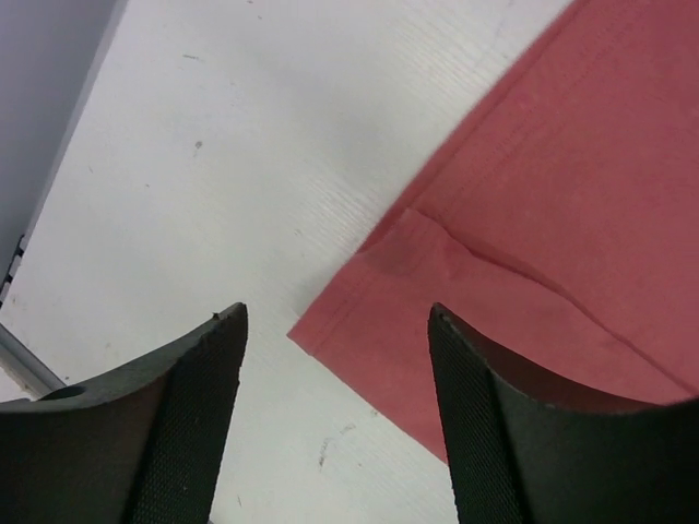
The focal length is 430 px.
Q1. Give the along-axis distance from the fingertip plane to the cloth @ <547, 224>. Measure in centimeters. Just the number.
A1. 7.2

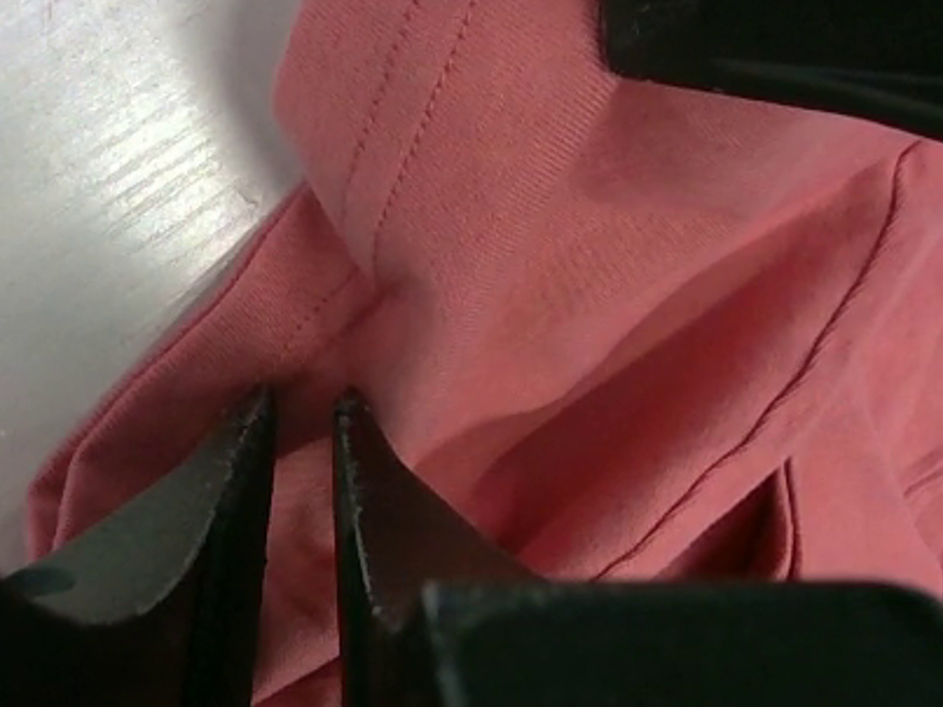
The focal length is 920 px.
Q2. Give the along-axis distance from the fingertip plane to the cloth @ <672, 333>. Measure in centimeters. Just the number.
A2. 2.7

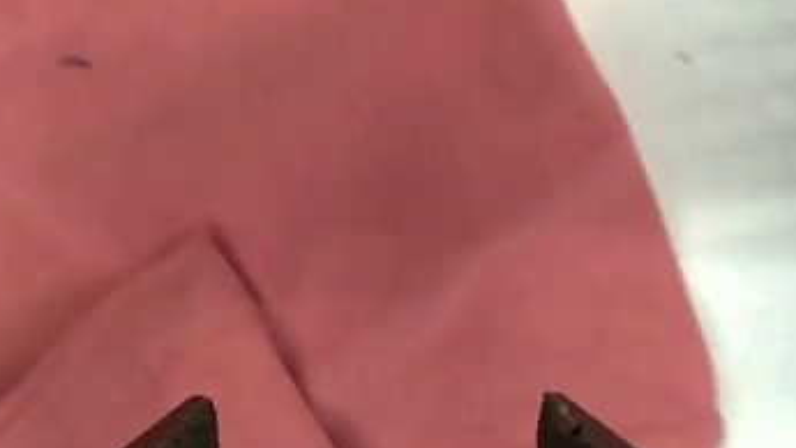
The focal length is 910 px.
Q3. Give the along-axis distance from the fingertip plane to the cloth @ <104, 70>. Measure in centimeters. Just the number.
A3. 6.0

